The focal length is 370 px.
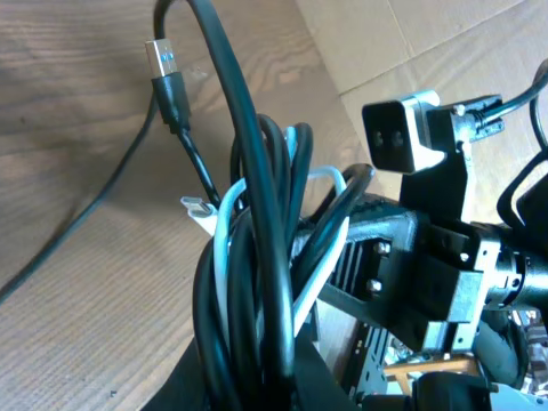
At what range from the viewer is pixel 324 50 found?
837mm

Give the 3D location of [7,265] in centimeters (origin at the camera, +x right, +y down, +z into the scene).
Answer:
(-16.4, 3.7, 21.9)

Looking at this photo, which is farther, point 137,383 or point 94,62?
point 94,62

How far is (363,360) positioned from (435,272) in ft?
1.23

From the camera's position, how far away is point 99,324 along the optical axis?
25.4 cm

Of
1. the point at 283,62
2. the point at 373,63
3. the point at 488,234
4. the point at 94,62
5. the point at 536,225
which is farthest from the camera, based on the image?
the point at 373,63

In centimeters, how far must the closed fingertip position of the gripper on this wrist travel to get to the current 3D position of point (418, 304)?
12.3

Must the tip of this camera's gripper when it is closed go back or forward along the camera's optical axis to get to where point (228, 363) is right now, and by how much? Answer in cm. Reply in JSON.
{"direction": "back", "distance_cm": 2.8}

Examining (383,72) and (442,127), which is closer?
(442,127)

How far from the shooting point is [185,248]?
0.34 metres

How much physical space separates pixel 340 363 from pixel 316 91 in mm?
509

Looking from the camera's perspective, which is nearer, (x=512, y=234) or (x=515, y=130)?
(x=512, y=234)

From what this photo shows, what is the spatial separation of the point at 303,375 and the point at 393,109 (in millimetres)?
166

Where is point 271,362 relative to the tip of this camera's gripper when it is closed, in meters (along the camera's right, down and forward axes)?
(0.005, -0.005, -0.027)

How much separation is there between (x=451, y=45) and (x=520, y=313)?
2.160ft

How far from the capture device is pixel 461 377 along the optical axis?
388mm

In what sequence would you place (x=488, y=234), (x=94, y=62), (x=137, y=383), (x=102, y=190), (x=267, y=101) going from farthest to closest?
(x=267, y=101) → (x=94, y=62) → (x=102, y=190) → (x=137, y=383) → (x=488, y=234)

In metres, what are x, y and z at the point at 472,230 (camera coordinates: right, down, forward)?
(0.094, 0.012, 0.180)

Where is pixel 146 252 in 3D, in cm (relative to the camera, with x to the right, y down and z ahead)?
(-10.7, 4.0, 30.5)

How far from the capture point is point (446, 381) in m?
0.39

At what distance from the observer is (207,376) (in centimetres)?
6.3

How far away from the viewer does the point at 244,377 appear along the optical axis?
0.07 meters

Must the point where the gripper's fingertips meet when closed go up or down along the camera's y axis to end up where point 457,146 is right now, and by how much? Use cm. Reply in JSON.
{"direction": "up", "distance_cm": 6.4}

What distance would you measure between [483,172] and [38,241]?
817mm

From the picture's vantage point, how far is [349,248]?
19.3cm

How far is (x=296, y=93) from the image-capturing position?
66.5 centimetres

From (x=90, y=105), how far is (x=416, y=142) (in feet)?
0.85
